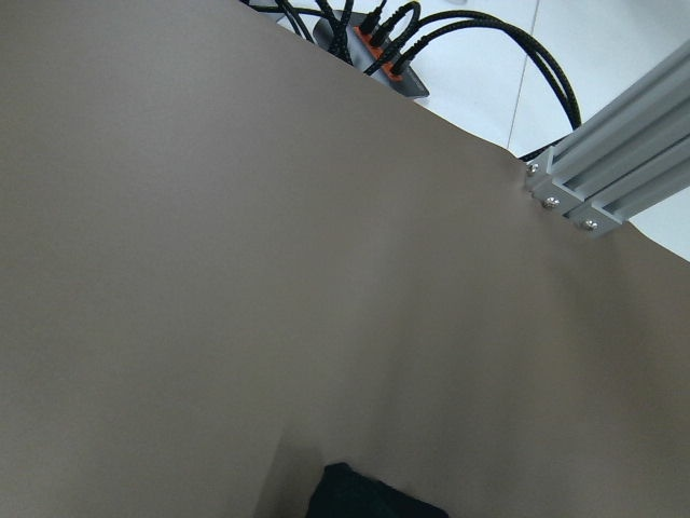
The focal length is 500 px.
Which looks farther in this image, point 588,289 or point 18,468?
point 588,289

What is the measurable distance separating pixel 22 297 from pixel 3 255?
0.071ft

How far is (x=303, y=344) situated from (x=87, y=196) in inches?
5.09

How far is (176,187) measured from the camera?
265mm

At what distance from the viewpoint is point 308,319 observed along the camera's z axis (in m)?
0.265

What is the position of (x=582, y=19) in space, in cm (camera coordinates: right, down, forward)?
(30.2, -30.9, 63.7)

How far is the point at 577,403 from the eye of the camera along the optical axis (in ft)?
1.009

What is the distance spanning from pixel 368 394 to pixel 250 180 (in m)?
0.134

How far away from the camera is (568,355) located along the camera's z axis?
319 mm

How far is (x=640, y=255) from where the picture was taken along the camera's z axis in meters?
0.380

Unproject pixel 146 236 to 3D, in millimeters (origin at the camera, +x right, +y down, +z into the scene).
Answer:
(-99, -13, 249)

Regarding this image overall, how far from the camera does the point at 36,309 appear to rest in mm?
219

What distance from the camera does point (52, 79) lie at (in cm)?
26.2

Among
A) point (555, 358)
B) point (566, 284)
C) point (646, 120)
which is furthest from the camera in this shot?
point (566, 284)

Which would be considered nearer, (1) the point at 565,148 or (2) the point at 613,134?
(2) the point at 613,134

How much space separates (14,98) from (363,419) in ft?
0.784

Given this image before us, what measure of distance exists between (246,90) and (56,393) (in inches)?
7.68

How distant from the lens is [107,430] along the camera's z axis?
212 mm

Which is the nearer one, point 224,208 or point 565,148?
point 224,208

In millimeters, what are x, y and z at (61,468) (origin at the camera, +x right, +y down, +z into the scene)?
(-114, 83, 201)

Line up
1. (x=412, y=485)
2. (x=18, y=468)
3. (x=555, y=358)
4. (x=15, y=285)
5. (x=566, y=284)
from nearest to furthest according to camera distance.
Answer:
(x=18, y=468), (x=15, y=285), (x=412, y=485), (x=555, y=358), (x=566, y=284)

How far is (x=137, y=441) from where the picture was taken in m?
0.215

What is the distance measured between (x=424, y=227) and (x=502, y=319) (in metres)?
0.075
